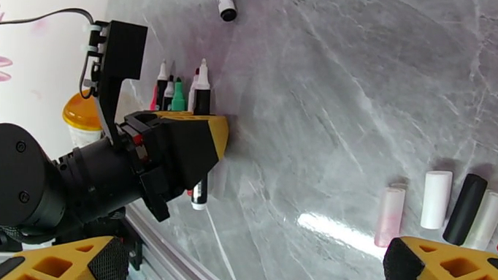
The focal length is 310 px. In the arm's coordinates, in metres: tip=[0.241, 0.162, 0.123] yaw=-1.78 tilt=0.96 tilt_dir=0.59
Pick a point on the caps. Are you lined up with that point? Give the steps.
Caps: pixel (465, 209)
Spot straight below the gripper: (387, 204)
Error right in the picture ≈ 0.049 m
Error up in the picture ≈ -0.002 m
Picture right, in the arm's axes = (cos(yaw), sin(yaw)) = (cos(-1.78), sin(-1.78)) = (-0.208, -0.978)
Picture up, in the arm's axes = (-sin(yaw), cos(yaw)) = (0.978, -0.208)
Move = error right × picture right + error up × picture up = 0.049 × (-0.208, -0.978) + (-0.002) × (0.978, -0.208) = (-0.012, -0.048) m
Goal = tip + move = (0.241, 0.162) + (-0.012, -0.048) = (0.229, 0.114) m
Length of the move = √((-0.012)² + (-0.048)²) = 0.049 m
Lined up (within 0.02 m)? 0.049 ≥ 0.02, so no
